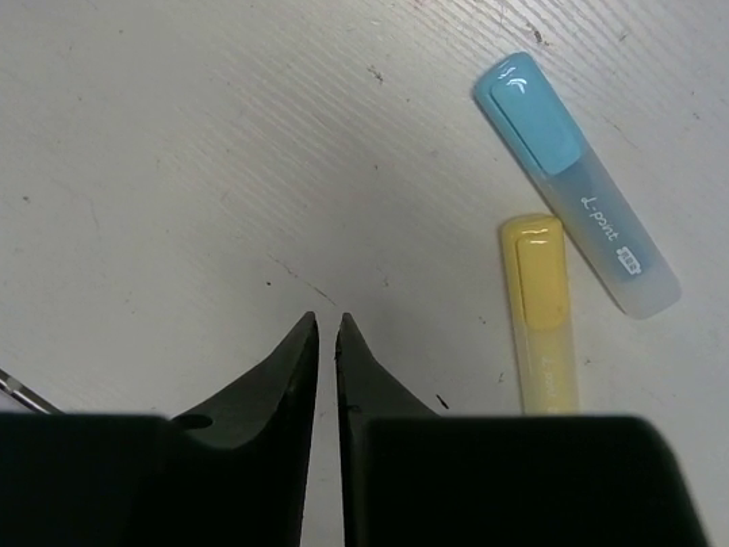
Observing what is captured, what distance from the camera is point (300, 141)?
22.2 centimetres

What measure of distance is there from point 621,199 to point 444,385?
11.3 cm

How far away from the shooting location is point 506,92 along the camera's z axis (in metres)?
0.19

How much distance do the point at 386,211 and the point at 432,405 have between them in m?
0.10

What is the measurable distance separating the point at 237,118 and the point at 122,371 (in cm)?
14.9

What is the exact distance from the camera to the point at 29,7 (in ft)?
0.71

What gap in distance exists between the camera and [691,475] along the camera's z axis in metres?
0.25

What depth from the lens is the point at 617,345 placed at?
9.27 inches

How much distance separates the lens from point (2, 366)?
11.26 inches

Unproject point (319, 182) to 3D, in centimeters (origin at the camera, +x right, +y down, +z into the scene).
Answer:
(-1.9, -3.9, 22.7)

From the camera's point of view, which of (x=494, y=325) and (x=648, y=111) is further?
(x=494, y=325)

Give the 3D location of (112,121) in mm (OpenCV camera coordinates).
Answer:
(-112, -67, 229)

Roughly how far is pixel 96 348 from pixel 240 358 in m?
0.08

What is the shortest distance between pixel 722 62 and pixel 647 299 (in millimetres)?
92

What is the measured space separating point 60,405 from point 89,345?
46mm

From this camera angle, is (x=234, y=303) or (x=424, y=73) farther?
(x=234, y=303)

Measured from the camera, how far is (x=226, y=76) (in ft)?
0.71

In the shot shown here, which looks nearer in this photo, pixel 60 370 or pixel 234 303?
pixel 234 303

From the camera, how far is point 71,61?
0.728 ft

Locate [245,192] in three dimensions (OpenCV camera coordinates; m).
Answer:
(-0.053, -0.036, 0.233)

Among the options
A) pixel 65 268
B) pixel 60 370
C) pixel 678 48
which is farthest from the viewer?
pixel 60 370

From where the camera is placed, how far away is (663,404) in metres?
0.24

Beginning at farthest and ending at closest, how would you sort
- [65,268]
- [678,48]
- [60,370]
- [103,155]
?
[60,370], [65,268], [103,155], [678,48]
